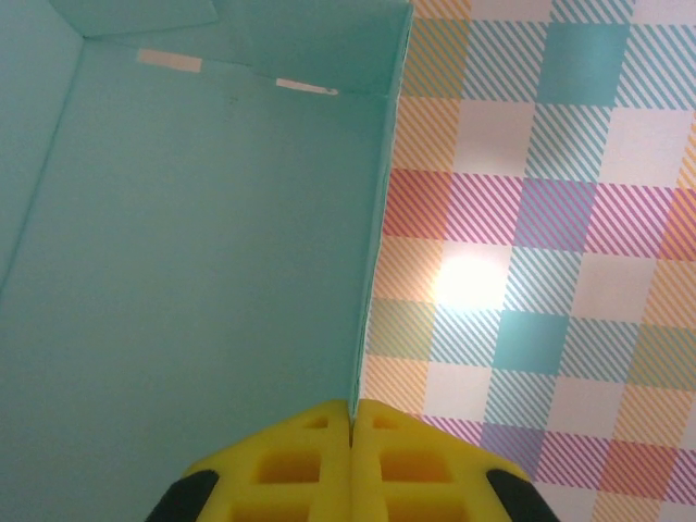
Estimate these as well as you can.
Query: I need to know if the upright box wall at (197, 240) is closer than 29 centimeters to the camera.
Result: yes
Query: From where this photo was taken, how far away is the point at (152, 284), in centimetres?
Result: 12.1
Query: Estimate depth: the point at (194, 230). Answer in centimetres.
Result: 12.4
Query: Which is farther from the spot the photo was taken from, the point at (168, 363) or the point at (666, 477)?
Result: point at (666, 477)
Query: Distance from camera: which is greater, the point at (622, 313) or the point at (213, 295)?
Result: point at (622, 313)
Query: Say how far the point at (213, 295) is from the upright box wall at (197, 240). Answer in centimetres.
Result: 1.7
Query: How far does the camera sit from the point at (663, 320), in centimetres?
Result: 54.9
